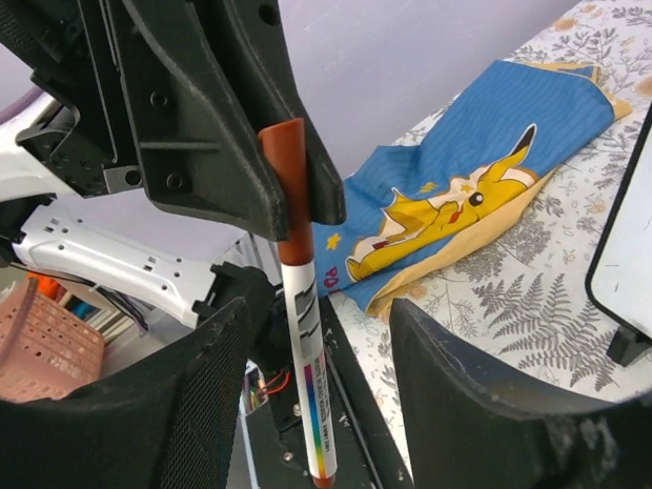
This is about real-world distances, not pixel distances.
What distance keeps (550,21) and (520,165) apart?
15.07 inches

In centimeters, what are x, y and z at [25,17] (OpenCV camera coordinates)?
(-14.1, -10.7, 21.2)

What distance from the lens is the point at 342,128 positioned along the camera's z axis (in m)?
0.757

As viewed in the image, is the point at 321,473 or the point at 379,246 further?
the point at 379,246

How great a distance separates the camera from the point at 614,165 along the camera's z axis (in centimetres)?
48.6

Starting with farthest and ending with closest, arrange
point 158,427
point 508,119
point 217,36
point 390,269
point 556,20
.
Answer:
point 556,20
point 508,119
point 390,269
point 217,36
point 158,427

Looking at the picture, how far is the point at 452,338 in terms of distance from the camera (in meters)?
0.106

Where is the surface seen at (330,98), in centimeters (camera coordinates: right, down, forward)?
(0.7, -23.1, 72.3)

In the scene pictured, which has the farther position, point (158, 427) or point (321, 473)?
point (321, 473)

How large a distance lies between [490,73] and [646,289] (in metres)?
0.434

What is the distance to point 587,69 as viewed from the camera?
1.906 ft

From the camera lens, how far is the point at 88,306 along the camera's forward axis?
3.141ft

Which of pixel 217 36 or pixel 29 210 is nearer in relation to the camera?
pixel 217 36

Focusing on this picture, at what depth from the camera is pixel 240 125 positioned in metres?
0.127

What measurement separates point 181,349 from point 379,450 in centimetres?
38.6

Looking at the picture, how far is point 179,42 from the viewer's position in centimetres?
13.4

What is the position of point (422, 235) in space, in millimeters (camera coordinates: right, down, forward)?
(115, -11, 547)

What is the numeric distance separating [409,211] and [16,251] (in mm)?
448

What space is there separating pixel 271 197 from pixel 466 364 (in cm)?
6.2

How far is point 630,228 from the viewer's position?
338mm

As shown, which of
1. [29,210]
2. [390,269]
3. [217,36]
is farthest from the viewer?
[390,269]

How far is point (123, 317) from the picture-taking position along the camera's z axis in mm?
882

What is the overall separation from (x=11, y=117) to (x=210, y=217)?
0.282 m
